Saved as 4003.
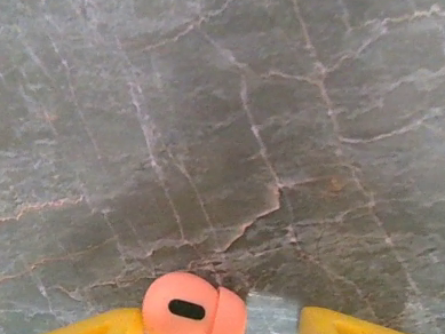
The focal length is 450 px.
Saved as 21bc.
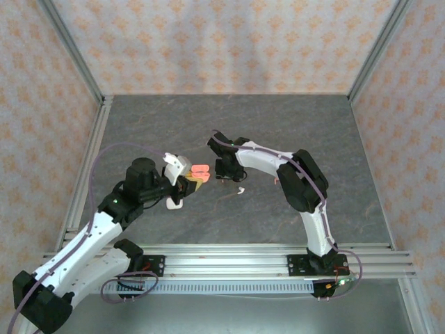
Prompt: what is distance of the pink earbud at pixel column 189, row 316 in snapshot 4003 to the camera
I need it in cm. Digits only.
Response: 9.3

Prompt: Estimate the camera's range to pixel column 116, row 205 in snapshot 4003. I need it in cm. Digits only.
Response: 9.6

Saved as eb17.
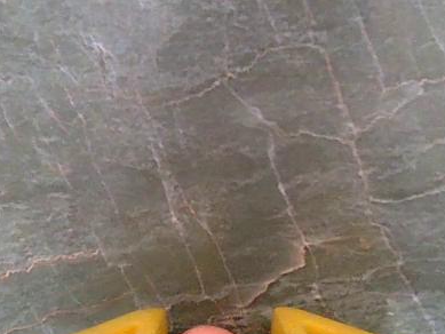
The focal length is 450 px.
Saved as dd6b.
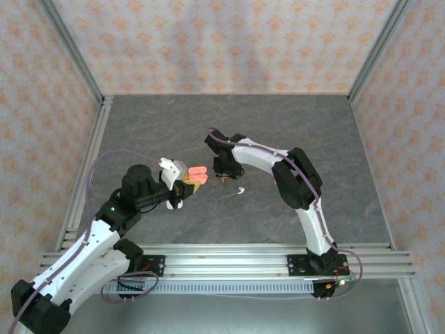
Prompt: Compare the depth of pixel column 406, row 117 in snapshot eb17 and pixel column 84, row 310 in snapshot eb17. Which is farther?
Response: pixel column 84, row 310 in snapshot eb17

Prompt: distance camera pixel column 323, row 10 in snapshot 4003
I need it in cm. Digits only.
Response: 7.8

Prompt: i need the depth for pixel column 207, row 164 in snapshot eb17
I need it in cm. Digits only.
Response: 8.4

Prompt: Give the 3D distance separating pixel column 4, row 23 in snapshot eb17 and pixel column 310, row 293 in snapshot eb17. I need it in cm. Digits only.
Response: 7.7

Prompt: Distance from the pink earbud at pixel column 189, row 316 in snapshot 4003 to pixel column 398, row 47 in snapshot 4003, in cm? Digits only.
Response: 6.6

